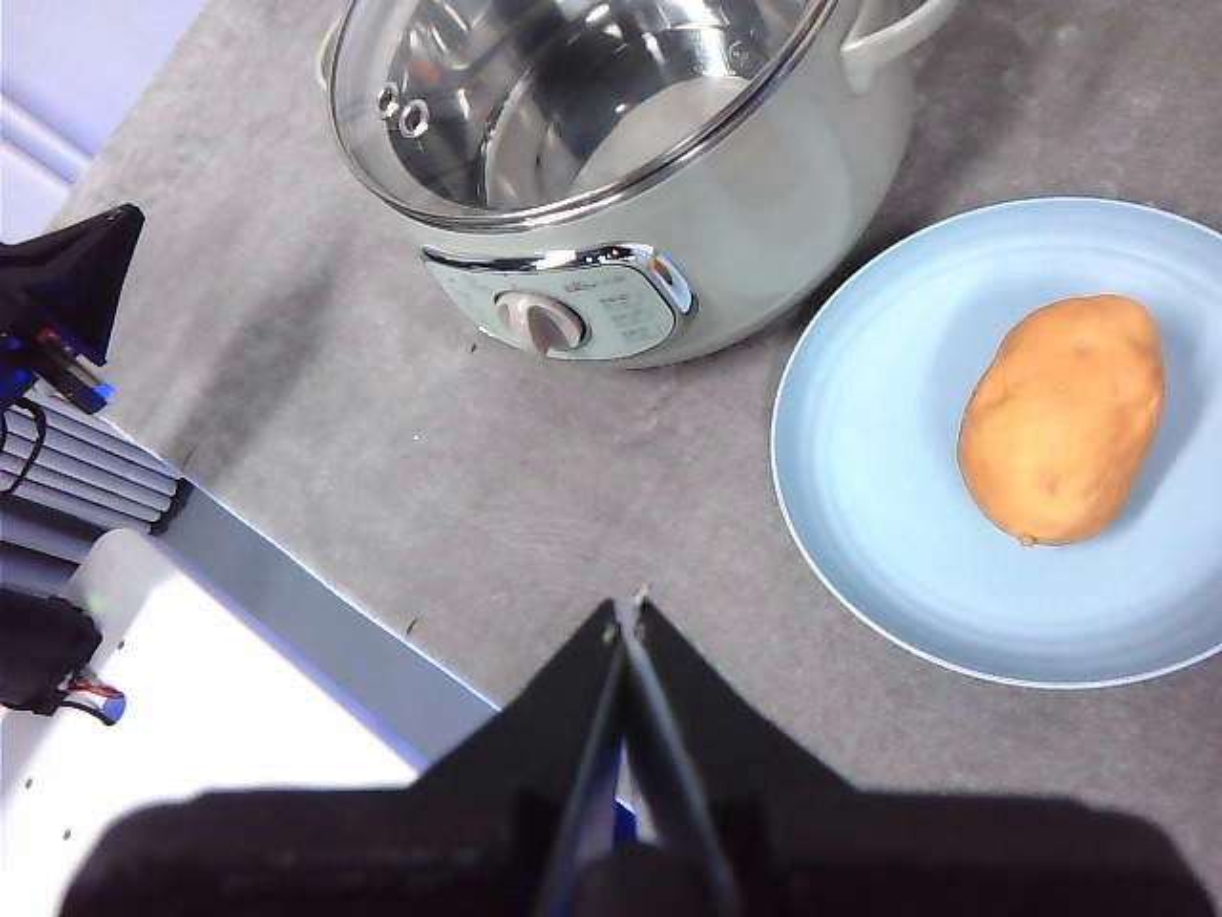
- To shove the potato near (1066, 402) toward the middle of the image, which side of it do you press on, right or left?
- Right.
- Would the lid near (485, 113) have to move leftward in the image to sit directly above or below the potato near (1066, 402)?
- No.
